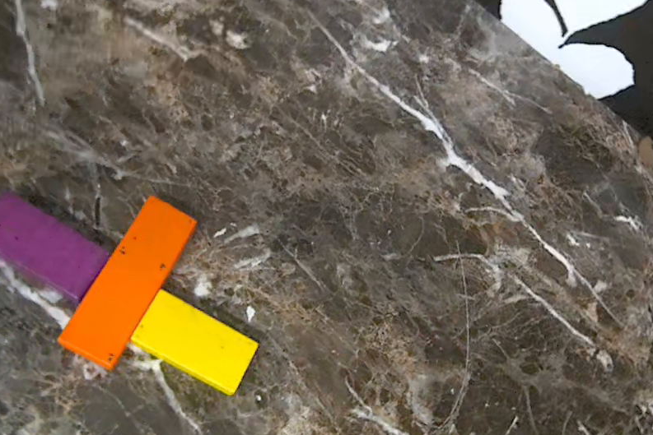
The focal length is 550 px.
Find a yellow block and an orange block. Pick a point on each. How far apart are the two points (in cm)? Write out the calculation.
Yellow block: pixel (180, 334), depth ≈ 29.9 cm
Orange block: pixel (109, 313), depth ≈ 28.8 cm
Gap in the image plane ≈ 3.5 cm
Depth gap = 29.9 - 28.8 = 1.1 cm
Straight-line distance = √(gap in the image plane² + depth gap²) = √(3.5² + 1.1²) = 3.7 cm
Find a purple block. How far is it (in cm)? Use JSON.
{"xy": [16, 231], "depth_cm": 28.0}
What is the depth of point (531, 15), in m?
0.489
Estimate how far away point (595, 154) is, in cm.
48.6
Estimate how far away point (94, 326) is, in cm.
28.4
